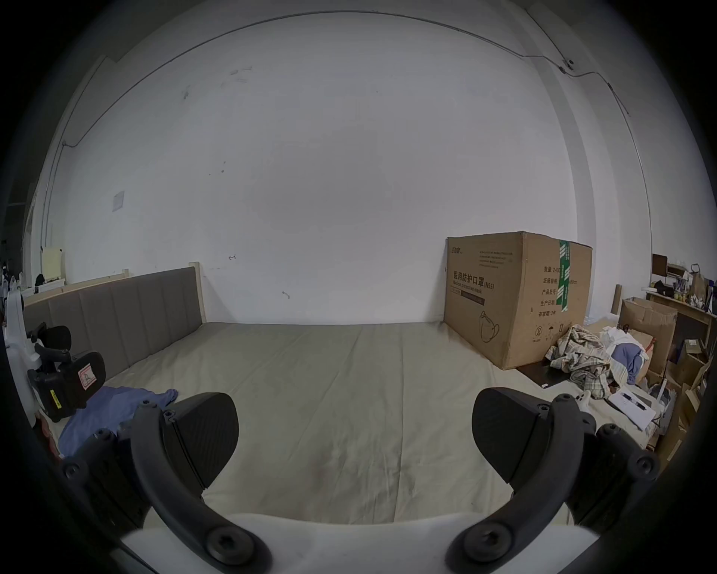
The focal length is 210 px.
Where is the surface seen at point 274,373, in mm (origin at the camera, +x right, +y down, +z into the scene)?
(-283, 289, 645)

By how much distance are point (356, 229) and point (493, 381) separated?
93.2 cm

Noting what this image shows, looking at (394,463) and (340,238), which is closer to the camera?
(394,463)

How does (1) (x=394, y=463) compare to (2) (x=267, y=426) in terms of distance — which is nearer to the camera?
(1) (x=394, y=463)

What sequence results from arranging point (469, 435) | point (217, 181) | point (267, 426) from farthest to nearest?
point (217, 181) > point (267, 426) > point (469, 435)

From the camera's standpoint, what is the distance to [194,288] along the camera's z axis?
40.26 inches

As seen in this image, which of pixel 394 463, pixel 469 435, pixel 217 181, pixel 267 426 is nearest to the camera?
pixel 394 463

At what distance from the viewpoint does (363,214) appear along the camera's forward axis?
1085 mm

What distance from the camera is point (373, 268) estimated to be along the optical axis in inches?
44.91

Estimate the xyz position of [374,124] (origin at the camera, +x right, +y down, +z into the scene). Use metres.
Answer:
(0.093, -0.933, 0.981)

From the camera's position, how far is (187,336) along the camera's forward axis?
2.846ft

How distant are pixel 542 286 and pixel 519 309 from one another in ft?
0.428

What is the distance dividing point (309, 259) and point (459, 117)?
1312 mm

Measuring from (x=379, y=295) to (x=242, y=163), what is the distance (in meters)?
1.126

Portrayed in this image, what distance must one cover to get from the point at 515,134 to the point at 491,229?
0.798m

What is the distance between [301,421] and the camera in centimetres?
43.9

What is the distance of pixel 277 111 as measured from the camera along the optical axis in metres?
0.940

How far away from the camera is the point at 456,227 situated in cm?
111.1

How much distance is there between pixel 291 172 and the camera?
40.27 inches

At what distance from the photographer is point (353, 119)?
0.973 meters

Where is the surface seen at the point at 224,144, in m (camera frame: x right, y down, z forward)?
(-0.841, -0.895, 0.960)

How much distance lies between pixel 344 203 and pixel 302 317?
673 mm

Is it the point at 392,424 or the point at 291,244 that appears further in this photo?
the point at 291,244
